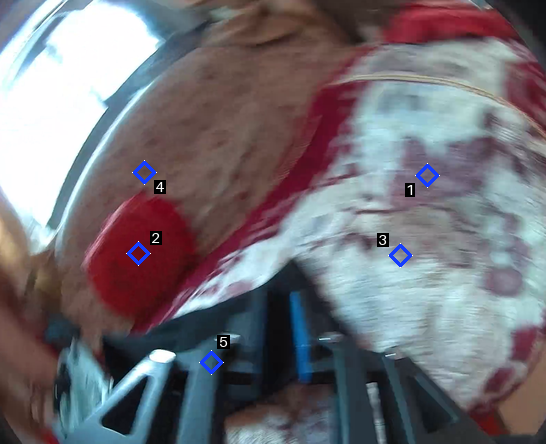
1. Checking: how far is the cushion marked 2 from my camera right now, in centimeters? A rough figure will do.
45 cm.
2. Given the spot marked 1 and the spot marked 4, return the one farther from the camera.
The spot marked 4.
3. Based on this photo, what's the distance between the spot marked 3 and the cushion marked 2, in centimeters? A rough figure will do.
53 cm.
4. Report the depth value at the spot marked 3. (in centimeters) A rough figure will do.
14 cm.
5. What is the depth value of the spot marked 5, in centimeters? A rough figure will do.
6 cm.
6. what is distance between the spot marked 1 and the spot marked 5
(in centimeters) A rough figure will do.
20 cm.
